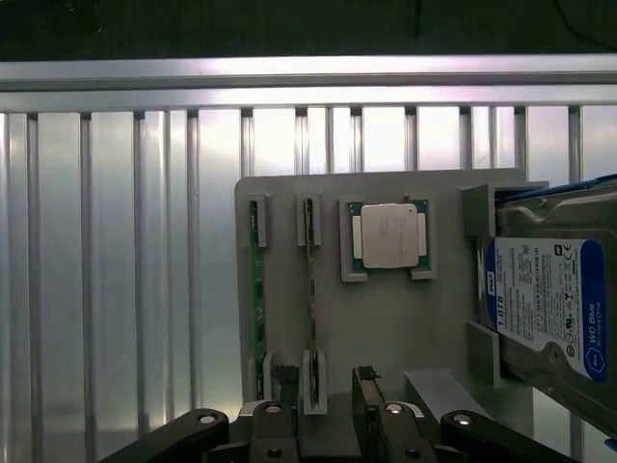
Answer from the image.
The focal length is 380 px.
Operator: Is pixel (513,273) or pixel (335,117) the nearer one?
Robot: pixel (513,273)
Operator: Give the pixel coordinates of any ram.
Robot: (310,280)
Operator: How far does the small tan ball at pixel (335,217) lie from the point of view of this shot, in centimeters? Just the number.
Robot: Not in frame
